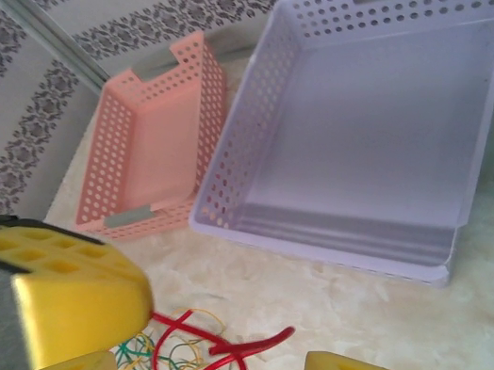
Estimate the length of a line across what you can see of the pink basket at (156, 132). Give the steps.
True span ≈ 30.5 cm
Opposite edges: (137, 235), (174, 43)
Span in pixels = √((174 - 137)² + (235 - 43)²) = 196 px
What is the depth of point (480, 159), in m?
0.275
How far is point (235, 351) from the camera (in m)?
0.404
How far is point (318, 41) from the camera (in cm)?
50.9
